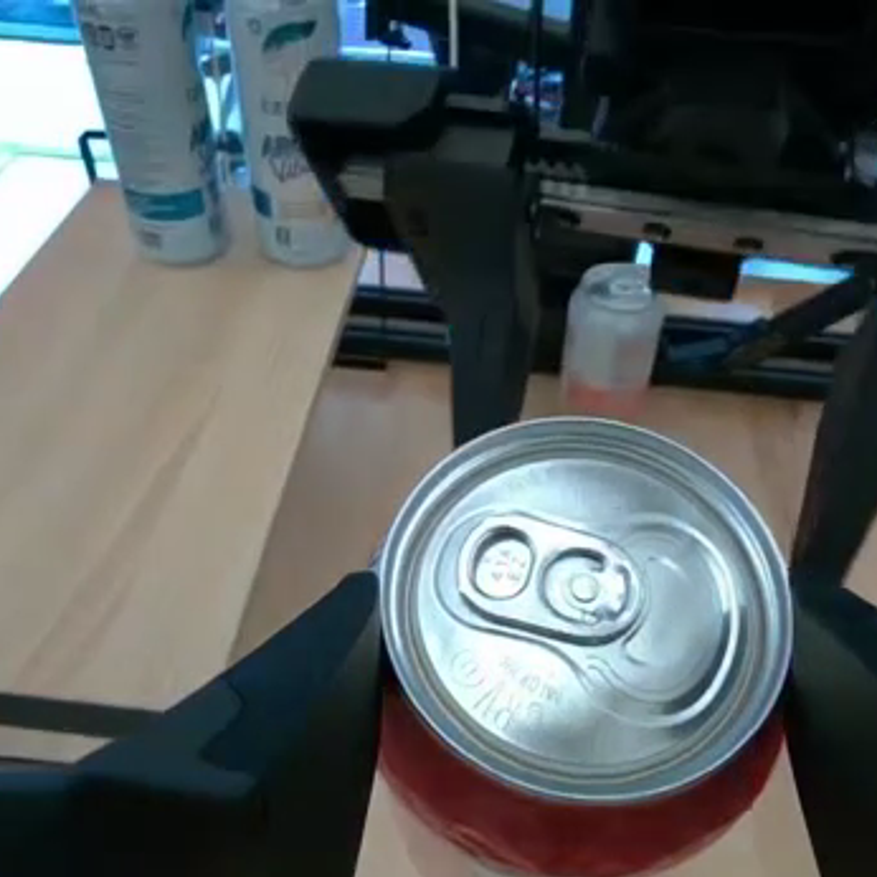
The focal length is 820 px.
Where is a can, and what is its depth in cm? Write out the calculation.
Pixel: (168, 89)
Edges: (109, 136), (211, 121)
Apparent size = √((211 - 109)² + (136 - 121)²) = 103 px
Real size ≈ 5.4 cm
Distance = focal length · real size / apparent size = 820 · 5.4 / 103 = 43.0 cm
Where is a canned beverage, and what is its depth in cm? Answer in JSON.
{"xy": [584, 584], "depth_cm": 10.8}
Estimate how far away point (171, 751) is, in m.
0.062
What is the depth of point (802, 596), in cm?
9.5
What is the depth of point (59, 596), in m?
0.332
